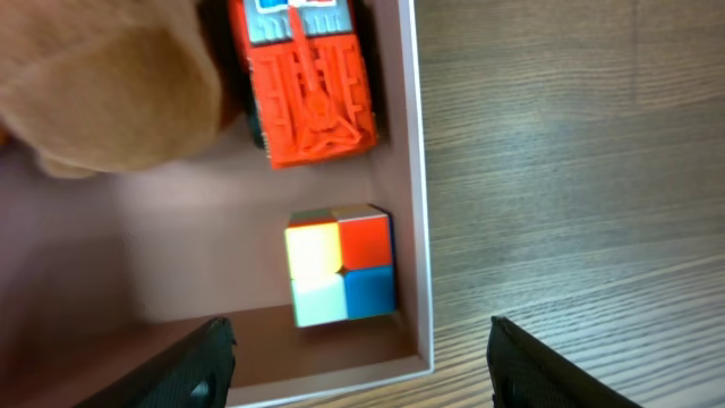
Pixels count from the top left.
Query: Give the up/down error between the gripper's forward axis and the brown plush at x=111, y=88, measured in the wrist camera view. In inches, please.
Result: 2.1 inches up
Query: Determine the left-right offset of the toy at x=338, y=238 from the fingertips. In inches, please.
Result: 0.4 inches to the left
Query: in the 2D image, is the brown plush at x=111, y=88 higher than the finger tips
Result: yes
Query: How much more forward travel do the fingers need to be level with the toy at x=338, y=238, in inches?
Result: approximately 3.1 inches
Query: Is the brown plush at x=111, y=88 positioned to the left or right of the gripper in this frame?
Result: left
